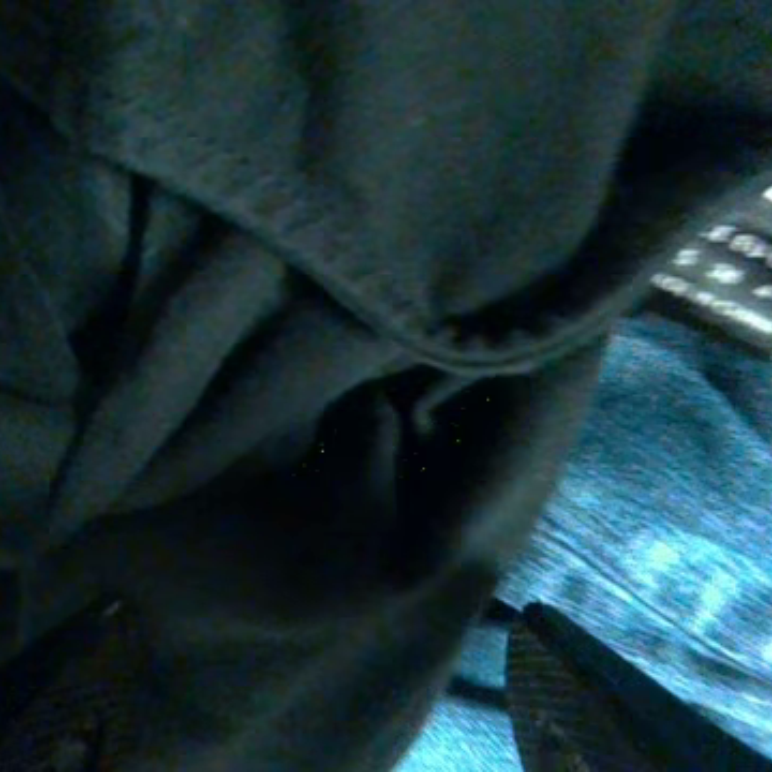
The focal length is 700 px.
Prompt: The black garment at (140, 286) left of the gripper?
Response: Yes.

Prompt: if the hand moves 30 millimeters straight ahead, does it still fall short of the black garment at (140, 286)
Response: No.

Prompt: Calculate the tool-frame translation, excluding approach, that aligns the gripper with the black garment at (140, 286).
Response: Left 23 millimeters, up 45 millimeters.

